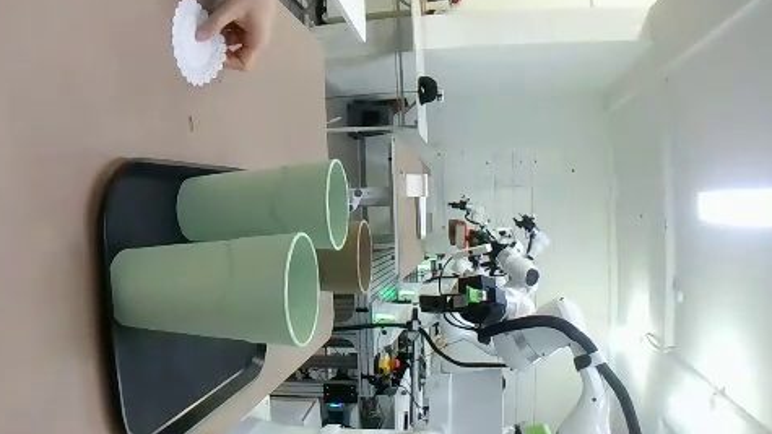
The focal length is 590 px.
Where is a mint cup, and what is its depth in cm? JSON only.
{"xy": [247, 290], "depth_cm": 40.7}
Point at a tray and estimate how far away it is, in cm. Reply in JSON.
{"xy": [171, 379], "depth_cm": 53.6}
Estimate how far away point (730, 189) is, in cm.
300.6
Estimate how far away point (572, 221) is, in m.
5.064
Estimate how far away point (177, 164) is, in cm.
54.2
